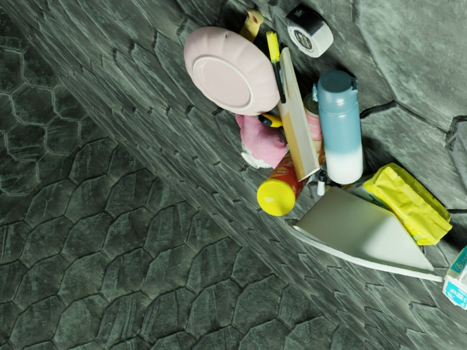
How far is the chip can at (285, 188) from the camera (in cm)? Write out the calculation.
Opposite edges: (289, 152), (273, 216)
Real size across the view: about 12.6 cm
Size in pixels = sqrt((289 - 273)^2 + (216 - 152)^2) = 66 px
Focal length: about 620 px
Distance from the camera = focal length * real size / size in pixels = 620 * 12.6 / 66 = 118.4 cm
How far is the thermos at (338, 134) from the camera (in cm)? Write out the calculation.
Opposite edges: (333, 70), (343, 185)
Real size across the view: about 18.6 cm
Size in pixels = sqrt((343 - 333)^2 + (185 - 70)^2) = 115 px
Distance from the camera = focal length * real size / size in pixels = 620 * 18.6 / 115 = 100.3 cm
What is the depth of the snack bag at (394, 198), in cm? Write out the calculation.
Opposite edges: (372, 175), (446, 234)
Real size across the view: about 17.4 cm
Size in pixels = sqrt((446 - 372)^2 + (234 - 175)^2) = 95 px
Distance from the camera = focal length * real size / size in pixels = 620 * 17.4 / 95 = 113.6 cm
